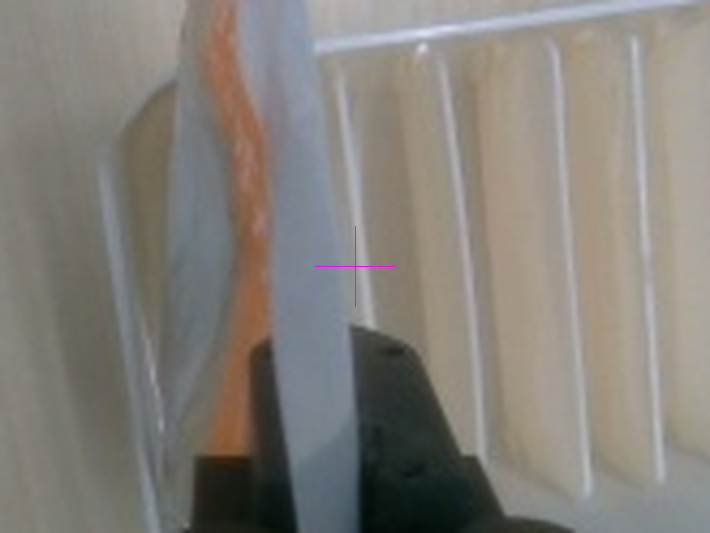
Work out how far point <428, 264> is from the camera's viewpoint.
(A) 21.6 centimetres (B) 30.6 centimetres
B

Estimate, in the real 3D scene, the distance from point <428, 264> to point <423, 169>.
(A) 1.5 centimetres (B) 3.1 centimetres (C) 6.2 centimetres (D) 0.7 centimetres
B

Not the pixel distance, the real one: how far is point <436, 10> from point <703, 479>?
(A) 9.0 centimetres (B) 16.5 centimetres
B

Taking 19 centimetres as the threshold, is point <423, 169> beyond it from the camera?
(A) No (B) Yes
B

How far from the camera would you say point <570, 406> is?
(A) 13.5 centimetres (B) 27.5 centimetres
B

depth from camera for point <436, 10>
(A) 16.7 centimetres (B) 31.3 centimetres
B

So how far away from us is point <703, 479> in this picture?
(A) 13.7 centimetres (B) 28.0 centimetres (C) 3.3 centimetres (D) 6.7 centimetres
B

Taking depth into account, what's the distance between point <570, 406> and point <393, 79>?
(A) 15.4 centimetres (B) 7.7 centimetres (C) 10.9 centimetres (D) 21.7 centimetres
C

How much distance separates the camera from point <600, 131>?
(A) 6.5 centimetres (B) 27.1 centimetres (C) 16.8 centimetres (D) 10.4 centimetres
B

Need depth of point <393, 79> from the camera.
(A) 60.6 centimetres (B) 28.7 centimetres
B

